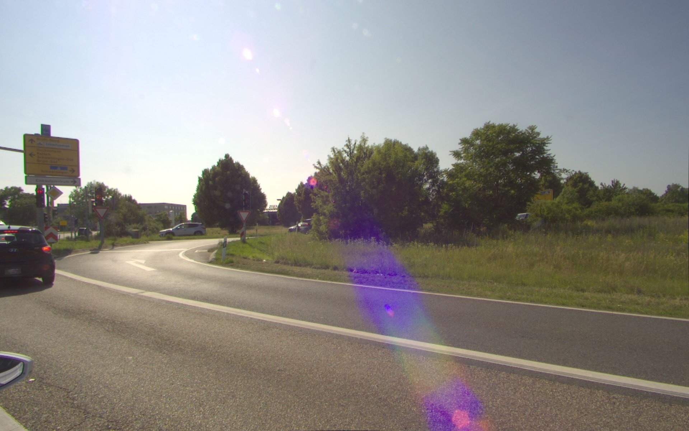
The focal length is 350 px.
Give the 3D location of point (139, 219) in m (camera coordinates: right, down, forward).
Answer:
(-40.75, -0.49, 69.96)

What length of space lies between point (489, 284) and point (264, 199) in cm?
4239

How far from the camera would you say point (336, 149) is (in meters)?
23.8

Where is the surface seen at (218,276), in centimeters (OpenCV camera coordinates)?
(-372, 154, 1031)

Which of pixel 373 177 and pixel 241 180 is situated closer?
pixel 373 177

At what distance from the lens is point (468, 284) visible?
29.9 feet

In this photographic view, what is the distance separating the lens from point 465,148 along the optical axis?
31205 millimetres

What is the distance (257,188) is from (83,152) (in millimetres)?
28274

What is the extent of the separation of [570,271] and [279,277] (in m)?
8.44

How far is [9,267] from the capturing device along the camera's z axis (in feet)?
27.4

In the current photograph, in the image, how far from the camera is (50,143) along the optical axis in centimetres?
2069

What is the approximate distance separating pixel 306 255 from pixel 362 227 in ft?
32.8

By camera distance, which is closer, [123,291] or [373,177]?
[123,291]

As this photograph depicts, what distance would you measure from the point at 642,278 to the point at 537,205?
35.0 metres

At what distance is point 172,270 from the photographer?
458 inches

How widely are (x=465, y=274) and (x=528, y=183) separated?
2268 centimetres

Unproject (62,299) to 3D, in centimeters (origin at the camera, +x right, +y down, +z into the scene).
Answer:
(-577, 150, 718)

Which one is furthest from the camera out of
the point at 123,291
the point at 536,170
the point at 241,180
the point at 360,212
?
the point at 241,180

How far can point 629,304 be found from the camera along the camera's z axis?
22.6ft

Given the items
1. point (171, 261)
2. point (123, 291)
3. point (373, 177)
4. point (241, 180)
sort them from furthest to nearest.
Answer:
point (241, 180) > point (373, 177) > point (171, 261) > point (123, 291)

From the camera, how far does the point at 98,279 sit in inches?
379

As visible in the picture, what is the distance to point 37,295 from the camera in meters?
7.47

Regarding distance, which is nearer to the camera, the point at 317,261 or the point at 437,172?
the point at 317,261
